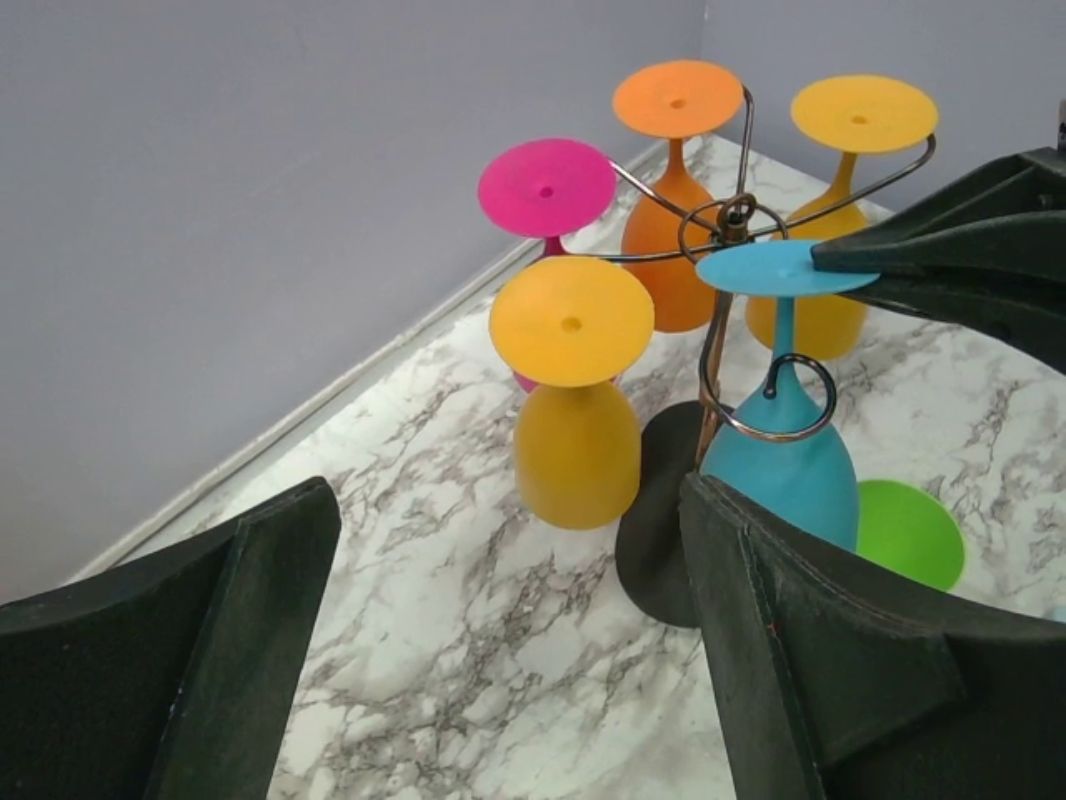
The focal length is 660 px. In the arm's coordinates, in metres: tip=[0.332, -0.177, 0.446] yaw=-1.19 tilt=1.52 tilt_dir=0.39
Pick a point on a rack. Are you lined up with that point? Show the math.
Rack: pixel (653, 559)
Going straight down, the gripper lands at: (590, 771)
Offset right in the image ≈ 0.064 m
Offset up in the image ≈ 0.157 m
Image right, in the arm's axes = (cos(yaw), sin(yaw)) = (cos(-1.19), sin(-1.19)) = (0.372, -0.928)
Image up, in the arm's axes = (-sin(yaw), cos(yaw)) = (0.928, 0.372)
Move = offset right × image right + offset up × image up = 0.064 × (0.372, -0.928) + 0.157 × (0.928, 0.372) = (0.170, -0.001) m
Target = tip + move = (0.332, -0.177) + (0.170, -0.001) = (0.502, -0.178) m
Distance to move = √(0.170² + (-0.001)²) = 0.170 m
Lined up (within 0.02 m)? 0.170 ≥ 0.02, so no
